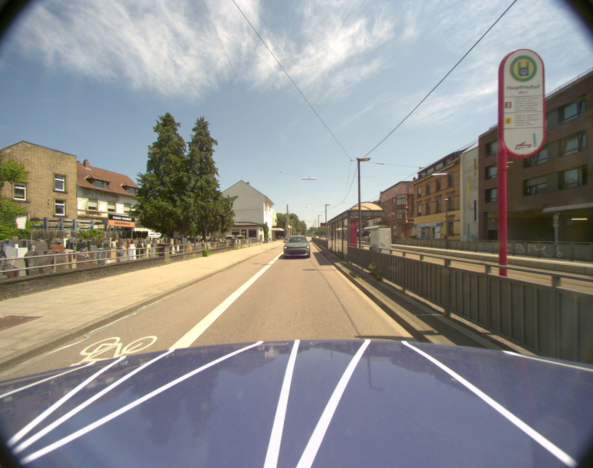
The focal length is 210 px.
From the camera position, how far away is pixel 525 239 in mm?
26651

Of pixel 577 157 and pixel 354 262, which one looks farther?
pixel 577 157

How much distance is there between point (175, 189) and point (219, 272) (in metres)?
19.6

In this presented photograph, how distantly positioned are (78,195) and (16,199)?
5388 millimetres

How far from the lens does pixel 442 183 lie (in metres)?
35.1

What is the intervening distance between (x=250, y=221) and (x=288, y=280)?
40.0 m

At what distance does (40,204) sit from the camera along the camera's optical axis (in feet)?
79.2

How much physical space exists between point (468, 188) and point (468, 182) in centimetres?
95

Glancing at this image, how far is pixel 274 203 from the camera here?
54.4 m

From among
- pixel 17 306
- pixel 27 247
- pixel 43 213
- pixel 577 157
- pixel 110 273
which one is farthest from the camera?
pixel 43 213

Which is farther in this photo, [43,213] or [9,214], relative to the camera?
[43,213]

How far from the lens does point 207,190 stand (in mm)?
22628

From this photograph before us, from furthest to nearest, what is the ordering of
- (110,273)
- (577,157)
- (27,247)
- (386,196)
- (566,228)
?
(386,196)
(566,228)
(577,157)
(27,247)
(110,273)

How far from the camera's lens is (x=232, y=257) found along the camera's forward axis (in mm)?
15337

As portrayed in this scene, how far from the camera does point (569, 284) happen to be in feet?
23.5

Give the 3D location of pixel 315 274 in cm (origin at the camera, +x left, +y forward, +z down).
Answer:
(-73, 871, 161)

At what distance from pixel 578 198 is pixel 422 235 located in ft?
79.2

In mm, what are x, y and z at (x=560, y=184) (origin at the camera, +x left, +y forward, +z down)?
(-23843, 18884, -4703)

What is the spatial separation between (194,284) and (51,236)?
18694mm

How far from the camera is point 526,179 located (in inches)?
847

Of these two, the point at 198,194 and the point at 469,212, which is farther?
the point at 469,212

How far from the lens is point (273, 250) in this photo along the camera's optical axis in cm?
2299

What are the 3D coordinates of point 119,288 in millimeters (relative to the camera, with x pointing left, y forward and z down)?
(5423, 6328, 1601)
